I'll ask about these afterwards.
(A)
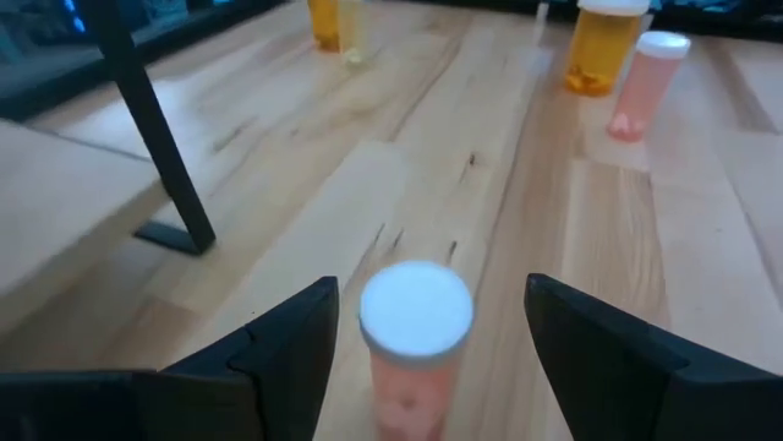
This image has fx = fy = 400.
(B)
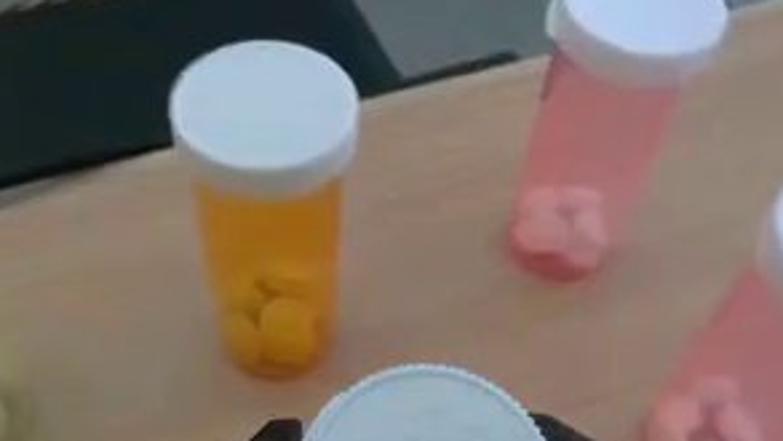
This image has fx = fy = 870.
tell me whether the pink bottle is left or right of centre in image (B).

right

